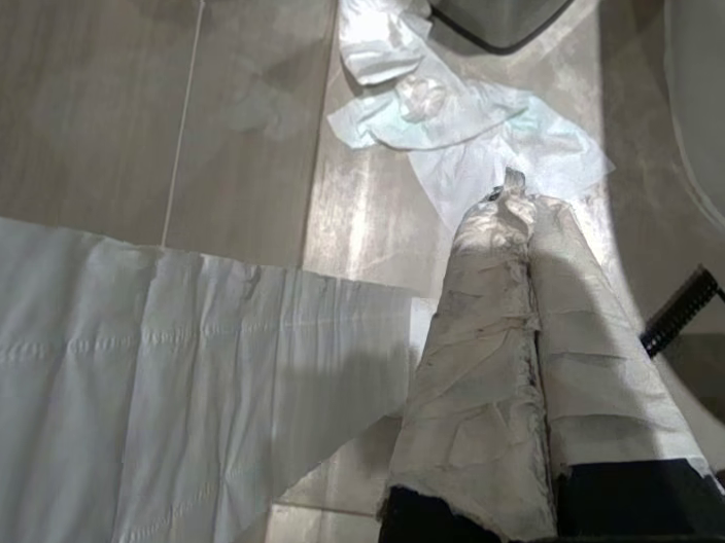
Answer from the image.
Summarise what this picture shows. Two gripper fingers wrapped in worn, pale tape point toward crumpled white tissue-like material on a grey-brown tiled floor, with a wrinkled white sheet on the left and a black bristled brush on the right.
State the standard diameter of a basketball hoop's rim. 18 inches (about 46 cm)
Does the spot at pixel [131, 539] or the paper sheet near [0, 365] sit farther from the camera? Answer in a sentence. In this photo, of the spot at pixel [131, 539] and the paper sheet near [0, 365], the more distant one is the spot at pixel [131, 539].
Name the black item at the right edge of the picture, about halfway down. a black bristled brush
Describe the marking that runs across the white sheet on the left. rows of small embossed crimps
